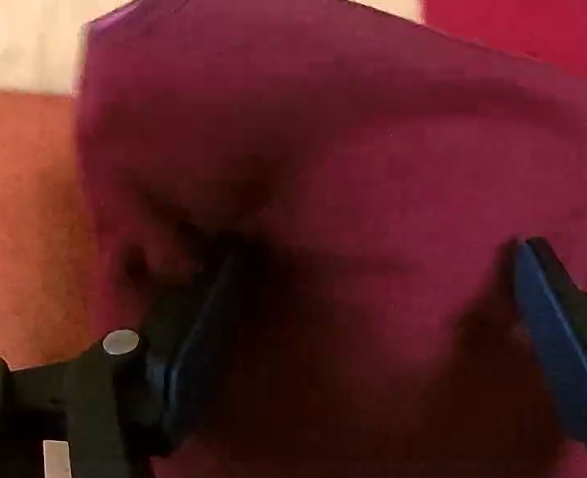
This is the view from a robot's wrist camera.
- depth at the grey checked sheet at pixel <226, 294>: not in frame
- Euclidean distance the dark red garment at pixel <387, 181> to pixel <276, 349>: 1.7 inches
